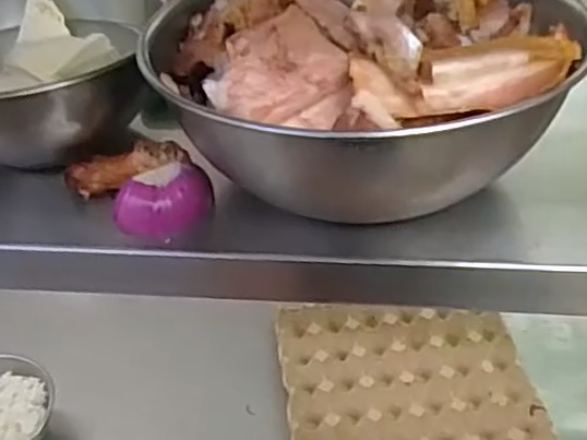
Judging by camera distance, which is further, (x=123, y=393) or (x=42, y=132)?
(x=123, y=393)

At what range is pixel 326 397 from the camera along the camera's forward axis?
0.826 m

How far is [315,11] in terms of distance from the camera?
0.330 metres

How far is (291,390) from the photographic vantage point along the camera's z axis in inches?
32.56

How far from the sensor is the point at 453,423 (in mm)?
816

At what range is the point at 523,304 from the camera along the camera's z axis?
97.0 centimetres

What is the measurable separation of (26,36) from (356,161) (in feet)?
0.833

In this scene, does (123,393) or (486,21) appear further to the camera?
(123,393)

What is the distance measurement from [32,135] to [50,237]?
96 millimetres

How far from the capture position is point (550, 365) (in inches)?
34.77

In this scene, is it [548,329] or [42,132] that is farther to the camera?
[548,329]

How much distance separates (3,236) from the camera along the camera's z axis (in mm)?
460

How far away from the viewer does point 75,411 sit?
82.9cm

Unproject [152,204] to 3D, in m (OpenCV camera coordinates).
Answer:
(-0.072, -0.007, 0.356)

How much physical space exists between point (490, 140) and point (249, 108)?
11.4 cm

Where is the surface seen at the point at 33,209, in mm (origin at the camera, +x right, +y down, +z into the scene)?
(-173, -7, 464)

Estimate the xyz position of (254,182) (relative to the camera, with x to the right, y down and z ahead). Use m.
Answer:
(-0.019, -0.018, 0.348)

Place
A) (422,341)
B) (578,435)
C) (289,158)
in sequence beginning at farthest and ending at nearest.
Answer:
(422,341) > (578,435) > (289,158)

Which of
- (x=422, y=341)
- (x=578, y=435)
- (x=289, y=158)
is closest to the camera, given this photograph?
(x=289, y=158)

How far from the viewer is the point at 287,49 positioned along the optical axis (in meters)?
0.315

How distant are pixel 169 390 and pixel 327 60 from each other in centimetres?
67.0

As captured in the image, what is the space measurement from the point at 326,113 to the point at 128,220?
0.413 ft

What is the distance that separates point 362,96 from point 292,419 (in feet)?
1.948
